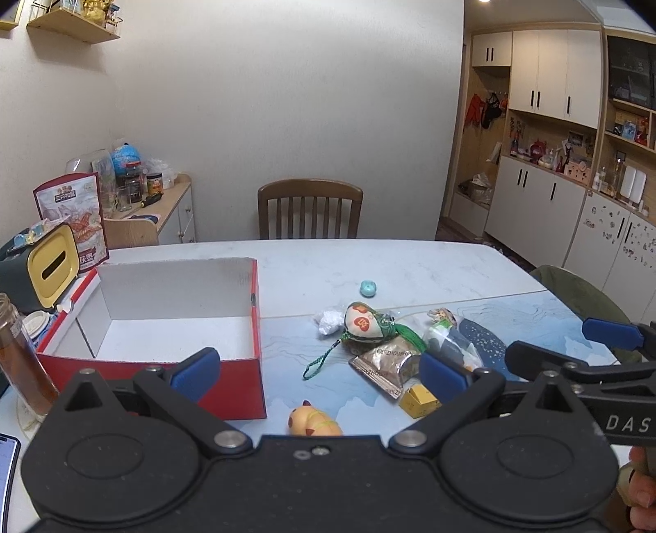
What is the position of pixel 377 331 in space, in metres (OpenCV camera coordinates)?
(0.078, 0.072, 0.416)

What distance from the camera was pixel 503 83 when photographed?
2.24 m

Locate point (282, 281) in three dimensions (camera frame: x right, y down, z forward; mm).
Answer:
(-78, 4, 602)

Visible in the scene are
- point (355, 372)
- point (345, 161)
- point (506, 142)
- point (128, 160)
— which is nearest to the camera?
point (355, 372)

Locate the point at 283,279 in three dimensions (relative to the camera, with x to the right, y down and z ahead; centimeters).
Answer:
(-7.8, 0.0, 61.1)

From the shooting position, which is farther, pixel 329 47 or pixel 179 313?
pixel 329 47

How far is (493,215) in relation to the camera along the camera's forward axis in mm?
2515

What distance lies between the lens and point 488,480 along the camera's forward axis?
0.134ft

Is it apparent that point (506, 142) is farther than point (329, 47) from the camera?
Yes

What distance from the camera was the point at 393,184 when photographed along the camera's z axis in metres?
1.43

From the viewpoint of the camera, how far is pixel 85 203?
52.2 centimetres

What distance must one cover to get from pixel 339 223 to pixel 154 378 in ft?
4.28

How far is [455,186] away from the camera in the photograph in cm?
305.5

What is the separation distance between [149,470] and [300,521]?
0.03 m

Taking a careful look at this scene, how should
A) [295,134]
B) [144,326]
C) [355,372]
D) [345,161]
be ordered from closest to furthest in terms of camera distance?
1. [355,372]
2. [144,326]
3. [295,134]
4. [345,161]

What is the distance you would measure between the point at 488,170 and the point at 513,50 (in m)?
1.32

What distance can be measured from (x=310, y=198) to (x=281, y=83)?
0.54m

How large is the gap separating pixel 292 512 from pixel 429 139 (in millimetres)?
1594

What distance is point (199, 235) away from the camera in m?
1.34

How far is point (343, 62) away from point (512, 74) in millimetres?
1983

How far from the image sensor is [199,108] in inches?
41.48

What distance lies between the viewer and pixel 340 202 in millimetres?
1302

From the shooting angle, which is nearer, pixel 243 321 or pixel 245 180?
pixel 243 321
